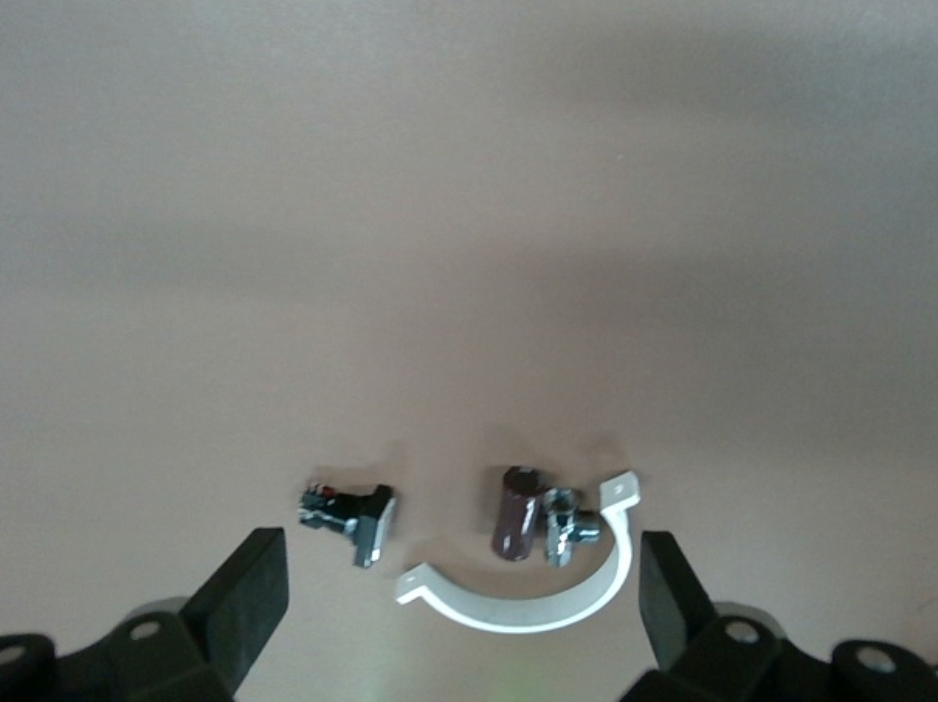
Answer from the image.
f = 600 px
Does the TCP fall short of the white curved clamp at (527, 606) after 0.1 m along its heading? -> Yes
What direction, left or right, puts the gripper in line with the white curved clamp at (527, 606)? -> Right, judging by the image.
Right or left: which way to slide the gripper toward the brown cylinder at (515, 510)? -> I'm going with right.
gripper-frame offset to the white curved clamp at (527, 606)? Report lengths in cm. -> Move 3.1 cm to the right, 17.4 cm down and 28.8 cm forward.
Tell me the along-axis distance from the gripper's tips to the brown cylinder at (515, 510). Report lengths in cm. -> Approx. 22.4 cm.
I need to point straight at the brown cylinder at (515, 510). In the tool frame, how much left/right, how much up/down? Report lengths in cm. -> The sideways and vertical offset from the gripper's axis to the brown cylinder at (515, 510) is 1.9 cm to the right and 7.1 cm down.
